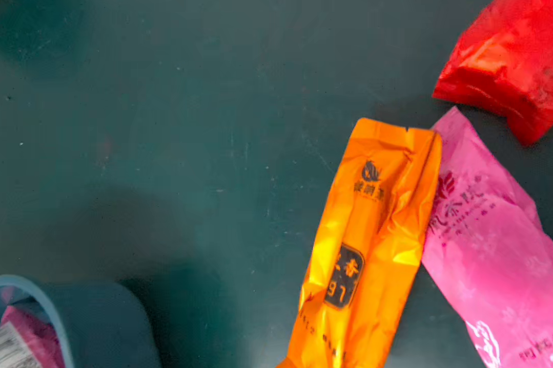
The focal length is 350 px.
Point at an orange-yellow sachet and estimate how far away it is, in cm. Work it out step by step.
Position in the image: (367, 251)
Edges: (310, 261), (408, 292)
Span in the image = sqrt((408 - 310)^2 + (292 - 261)^2) = 103 px
Real span: about 4.9 cm
Distance = focal length * real span / span in the image = 350 * 4.9 / 103 = 16.7 cm
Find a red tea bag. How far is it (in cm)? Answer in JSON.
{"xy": [535, 48], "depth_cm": 14.4}
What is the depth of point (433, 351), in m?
0.182
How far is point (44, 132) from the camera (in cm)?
28.8
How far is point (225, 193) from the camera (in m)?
0.227
